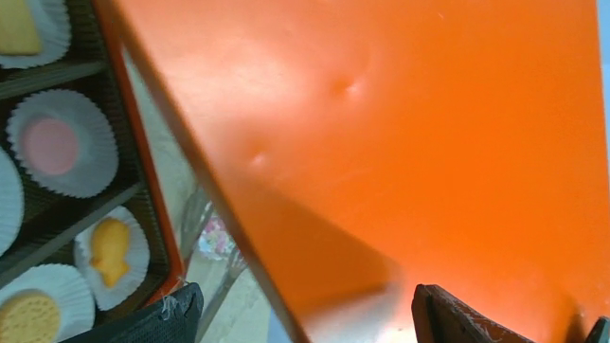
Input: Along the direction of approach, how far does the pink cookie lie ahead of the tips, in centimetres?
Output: 17.3 centimetres
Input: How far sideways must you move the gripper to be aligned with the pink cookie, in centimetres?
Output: 21.3 centimetres left
